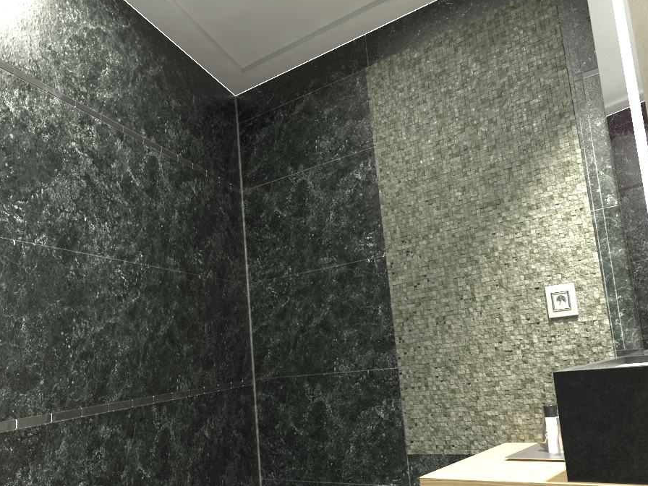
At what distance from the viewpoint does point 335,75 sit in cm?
343

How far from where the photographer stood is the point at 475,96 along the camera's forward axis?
2.82 meters

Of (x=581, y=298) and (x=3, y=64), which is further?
(x=581, y=298)

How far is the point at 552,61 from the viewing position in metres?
2.57

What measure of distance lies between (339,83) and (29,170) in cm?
170

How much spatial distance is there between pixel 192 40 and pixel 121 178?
3.19 feet

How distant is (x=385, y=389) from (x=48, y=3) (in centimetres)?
212

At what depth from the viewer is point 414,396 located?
2.93 metres

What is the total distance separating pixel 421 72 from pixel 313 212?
3.13 feet

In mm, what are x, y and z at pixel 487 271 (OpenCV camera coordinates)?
(719, 126, 2715)

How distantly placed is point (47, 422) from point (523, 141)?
2.07 metres

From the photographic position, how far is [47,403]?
84.7 inches

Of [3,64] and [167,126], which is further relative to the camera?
[167,126]

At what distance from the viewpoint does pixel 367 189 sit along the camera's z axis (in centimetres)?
322

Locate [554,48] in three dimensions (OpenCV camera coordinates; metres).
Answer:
(0.97, -0.82, 2.57)

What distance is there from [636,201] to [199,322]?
207 cm

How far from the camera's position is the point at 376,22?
3198mm

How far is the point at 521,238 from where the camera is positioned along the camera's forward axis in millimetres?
2610

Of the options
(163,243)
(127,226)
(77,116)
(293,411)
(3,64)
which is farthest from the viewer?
(293,411)

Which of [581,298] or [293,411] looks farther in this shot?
[293,411]

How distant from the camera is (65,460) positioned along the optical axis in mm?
2194

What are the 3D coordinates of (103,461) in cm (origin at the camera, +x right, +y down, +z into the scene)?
(-78, 78, 237)

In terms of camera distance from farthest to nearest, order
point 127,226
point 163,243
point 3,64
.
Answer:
point 163,243
point 127,226
point 3,64
